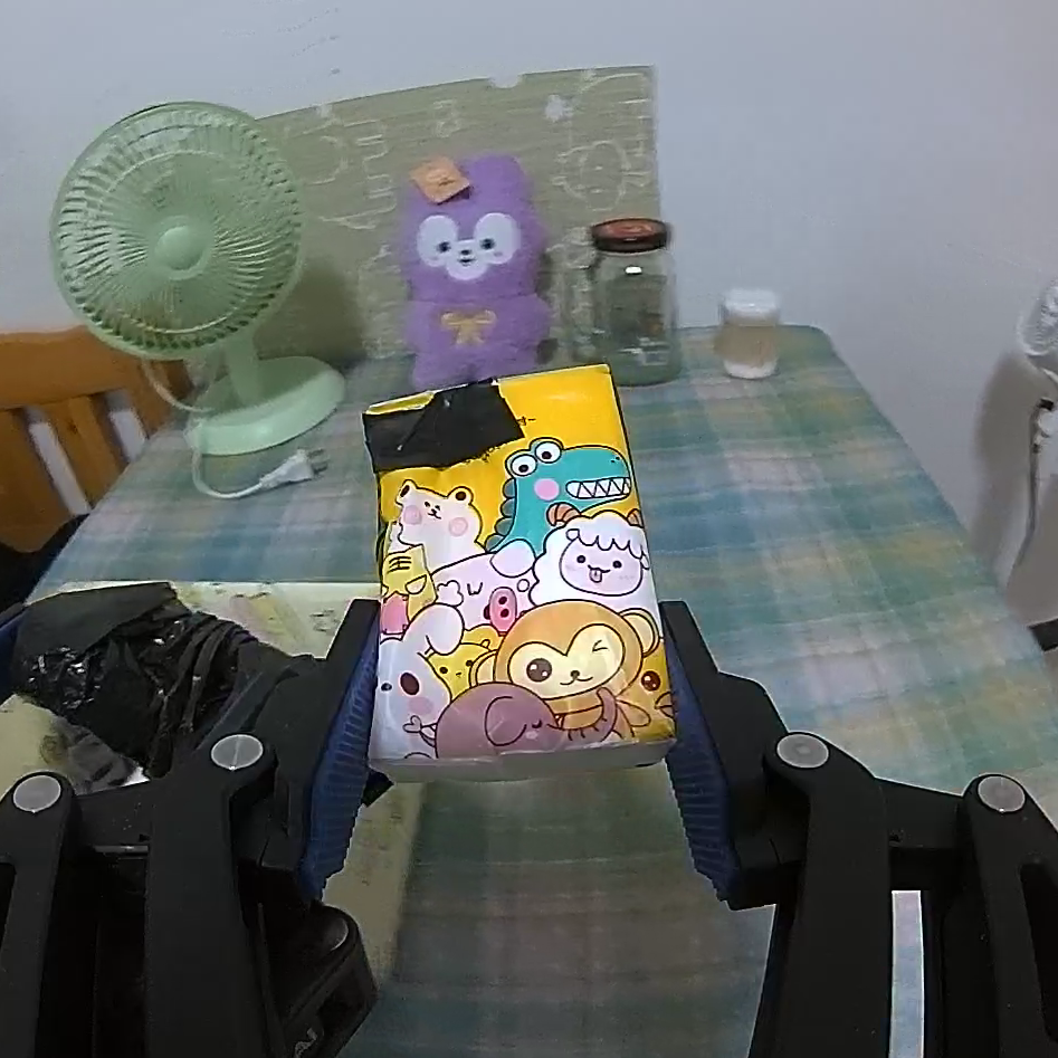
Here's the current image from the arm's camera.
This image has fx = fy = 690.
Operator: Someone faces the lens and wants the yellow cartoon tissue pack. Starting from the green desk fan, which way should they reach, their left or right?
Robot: Left.
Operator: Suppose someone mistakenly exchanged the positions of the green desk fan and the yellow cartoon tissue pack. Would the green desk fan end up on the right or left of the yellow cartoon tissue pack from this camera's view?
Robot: Right.
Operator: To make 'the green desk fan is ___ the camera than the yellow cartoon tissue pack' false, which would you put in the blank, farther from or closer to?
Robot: Closer to.
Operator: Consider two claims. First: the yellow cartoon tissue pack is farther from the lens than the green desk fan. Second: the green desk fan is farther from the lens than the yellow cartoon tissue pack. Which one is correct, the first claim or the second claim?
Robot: The second claim.
